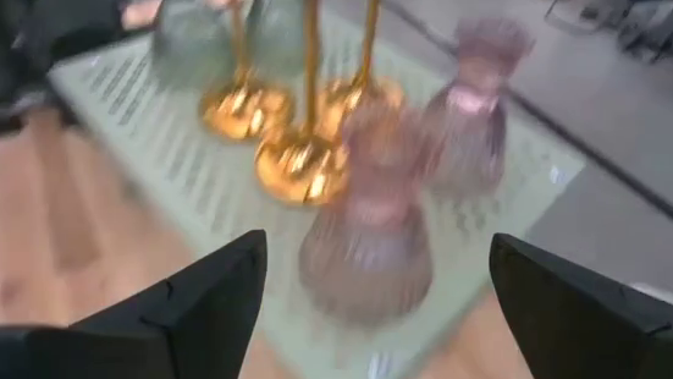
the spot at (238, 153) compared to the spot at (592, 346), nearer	spot at (592, 346)
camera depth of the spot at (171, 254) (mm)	372
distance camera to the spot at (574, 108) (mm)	2021
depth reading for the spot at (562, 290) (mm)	74
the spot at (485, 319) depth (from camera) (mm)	346
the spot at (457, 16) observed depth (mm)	2593
